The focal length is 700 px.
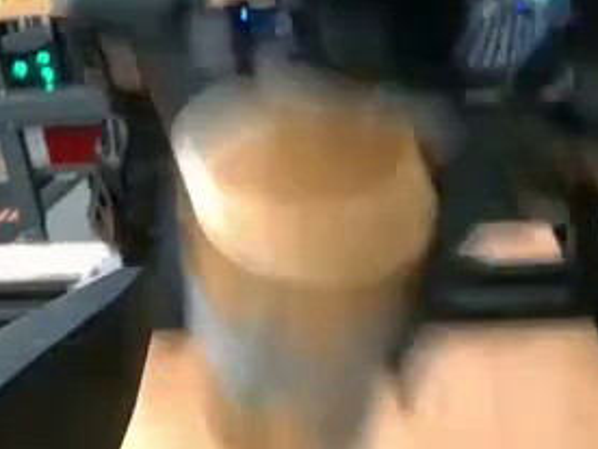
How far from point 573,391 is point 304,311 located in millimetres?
384

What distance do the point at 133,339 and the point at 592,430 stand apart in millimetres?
414

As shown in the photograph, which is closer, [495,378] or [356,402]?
[356,402]

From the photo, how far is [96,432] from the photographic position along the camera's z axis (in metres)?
0.090

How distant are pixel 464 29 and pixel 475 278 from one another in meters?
0.422

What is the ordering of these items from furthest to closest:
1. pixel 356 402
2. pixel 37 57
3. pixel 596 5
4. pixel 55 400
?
pixel 37 57 > pixel 596 5 > pixel 356 402 > pixel 55 400

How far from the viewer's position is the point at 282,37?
21.1 cm

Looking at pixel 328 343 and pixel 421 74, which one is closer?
pixel 328 343

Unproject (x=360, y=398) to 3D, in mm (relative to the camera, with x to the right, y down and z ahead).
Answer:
(16, 44, 180)

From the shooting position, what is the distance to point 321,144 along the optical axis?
17.2 cm

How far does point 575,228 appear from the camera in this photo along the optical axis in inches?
20.66

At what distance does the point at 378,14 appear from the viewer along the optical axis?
7.85 inches

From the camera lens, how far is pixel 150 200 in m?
0.561

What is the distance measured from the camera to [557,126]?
0.613 feet

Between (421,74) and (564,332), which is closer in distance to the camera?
(421,74)

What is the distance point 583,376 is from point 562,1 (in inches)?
10.14

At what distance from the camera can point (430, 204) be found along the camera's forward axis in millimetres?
171

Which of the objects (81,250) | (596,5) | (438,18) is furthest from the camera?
(81,250)

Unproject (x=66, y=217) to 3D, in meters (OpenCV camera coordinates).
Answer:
(-0.982, -0.030, 2.998)

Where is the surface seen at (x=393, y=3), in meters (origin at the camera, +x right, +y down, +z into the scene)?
(0.027, -0.064, 0.198)

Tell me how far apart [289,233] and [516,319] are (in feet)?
1.474

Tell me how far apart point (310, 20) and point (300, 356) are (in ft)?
0.328

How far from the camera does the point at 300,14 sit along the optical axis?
0.206m
